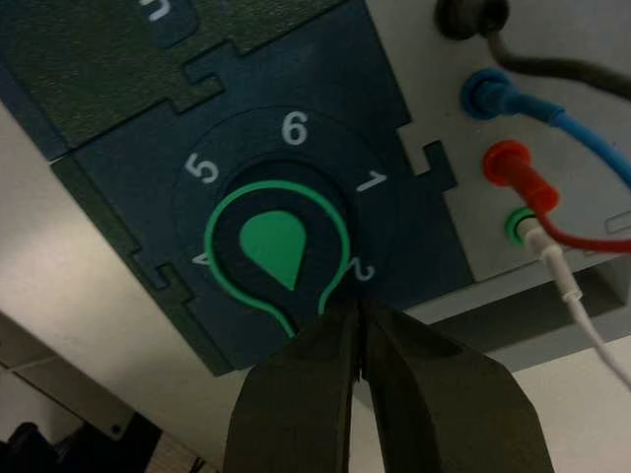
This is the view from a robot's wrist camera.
Q1. I'd like to know the distance between the spot at <437, 399> and the knob located at <276, 247>. In cm, please. Answer in a sentence.
A1. I get 6.3 cm.

Q2. How far off is the knob located at <276, 247> from whoever took this picture (cm)? Answer in a sentence.
A2. It's about 12.0 cm away.

Q3. How much distance separates the camera from the spot at <437, 399> (cm)? Tell me briefly.
A3. Estimated at 7.1 cm.

Q4. Say which is nearer to the lens: the spot at <608, 447> or the spot at <576, 229>. Answer in a sentence.
A4. I'd say the spot at <576, 229>.

Q5. Work out how far the spot at <383, 109> is from the camera's viewpoint. In cm, please. Tell me briefly.
A5. 12.2 cm.

